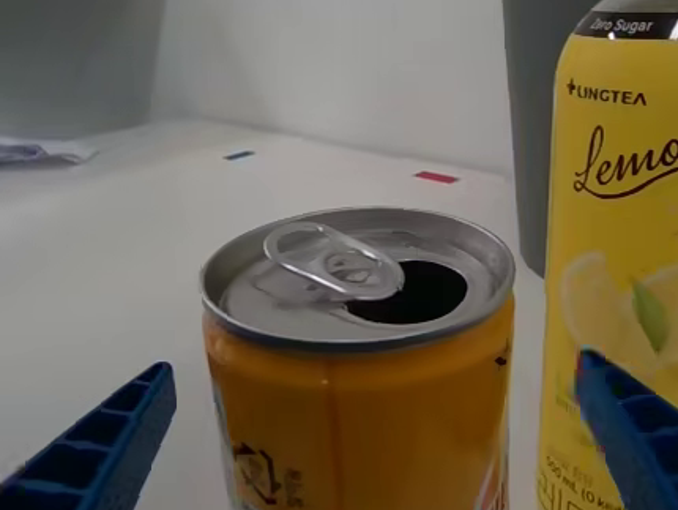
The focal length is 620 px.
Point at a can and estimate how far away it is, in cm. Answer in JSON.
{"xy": [361, 405], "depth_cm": 8.3}
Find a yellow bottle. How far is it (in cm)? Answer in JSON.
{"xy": [653, 198], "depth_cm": 14.7}
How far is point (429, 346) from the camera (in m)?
0.085
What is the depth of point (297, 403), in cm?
8.5
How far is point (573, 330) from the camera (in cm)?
17.2
